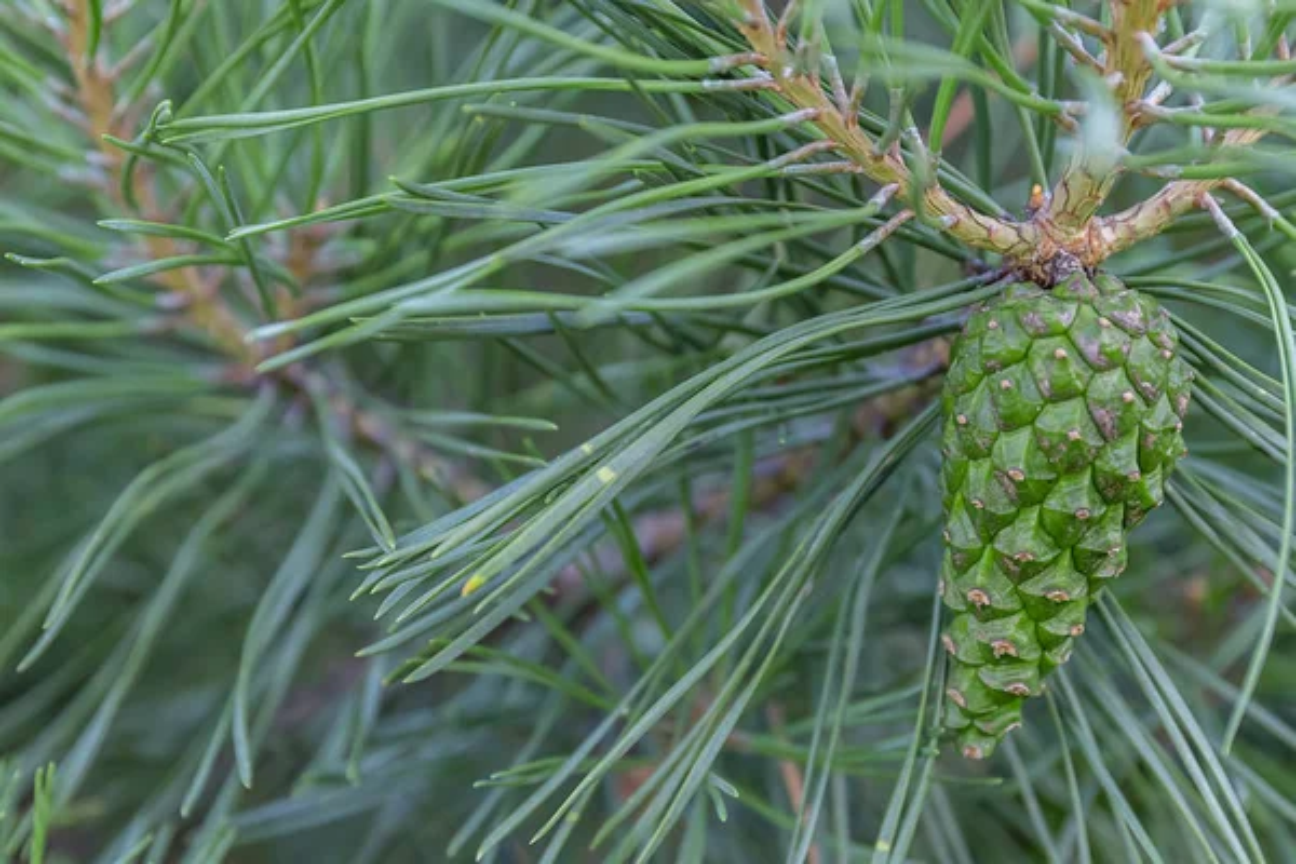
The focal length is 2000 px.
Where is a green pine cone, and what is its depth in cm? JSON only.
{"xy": [1048, 480], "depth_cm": 19.5}
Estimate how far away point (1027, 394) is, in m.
0.194
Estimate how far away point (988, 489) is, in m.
0.197
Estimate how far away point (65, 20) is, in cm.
24.8
